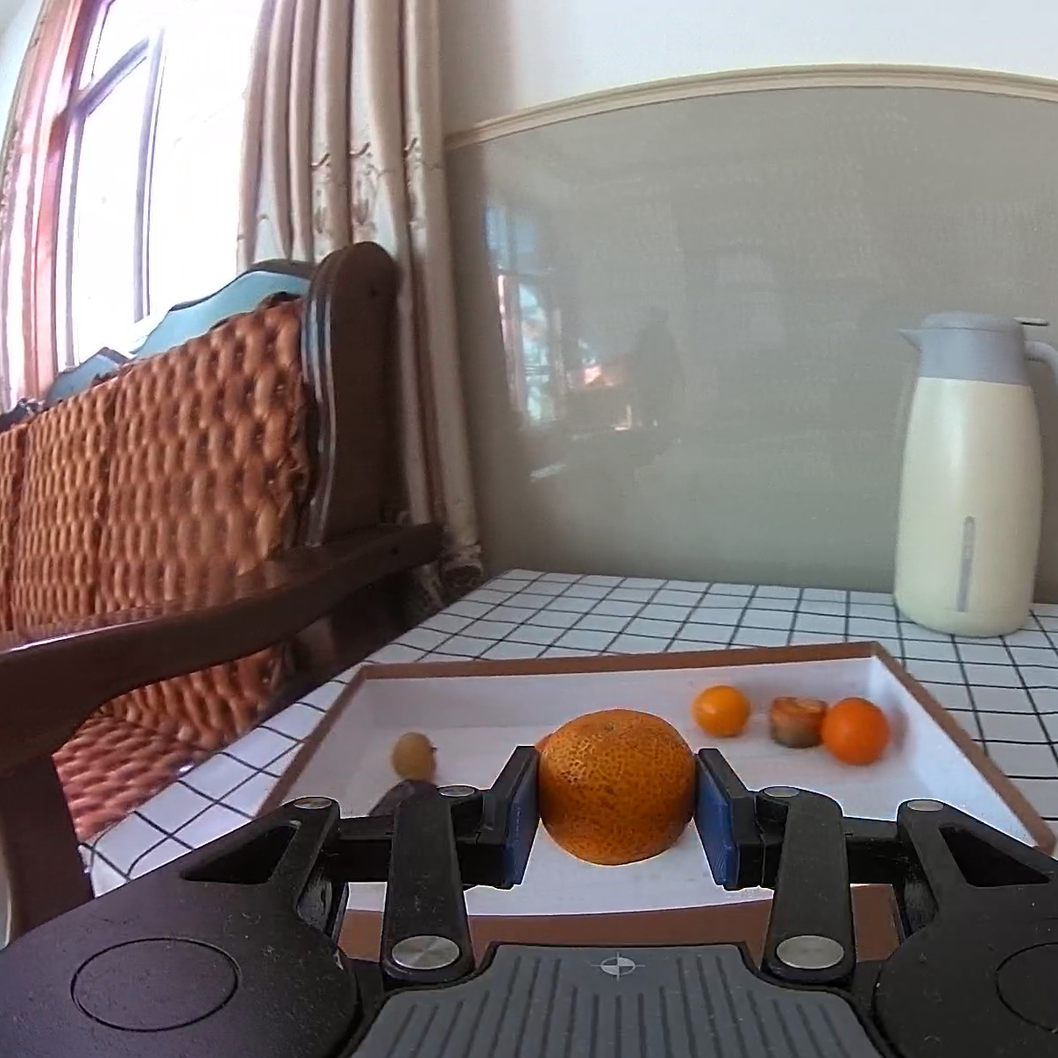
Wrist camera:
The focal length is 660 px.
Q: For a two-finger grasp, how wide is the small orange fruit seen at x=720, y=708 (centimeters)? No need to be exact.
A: approximately 4 cm
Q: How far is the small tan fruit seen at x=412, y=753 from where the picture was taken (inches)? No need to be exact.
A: approximately 13 in
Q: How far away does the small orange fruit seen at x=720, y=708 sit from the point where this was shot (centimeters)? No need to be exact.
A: approximately 38 cm
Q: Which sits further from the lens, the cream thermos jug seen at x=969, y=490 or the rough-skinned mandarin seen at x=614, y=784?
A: the cream thermos jug
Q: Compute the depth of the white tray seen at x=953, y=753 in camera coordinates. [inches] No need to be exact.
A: approximately 11 in
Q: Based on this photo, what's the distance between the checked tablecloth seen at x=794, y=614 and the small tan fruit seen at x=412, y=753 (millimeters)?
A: approximately 371 mm
